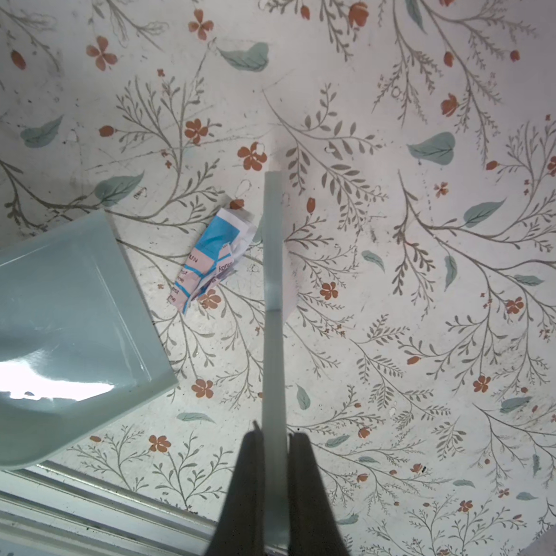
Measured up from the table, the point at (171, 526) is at 0.0 cm.
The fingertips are 14.2 cm off the table.
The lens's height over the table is 21.0 cm.
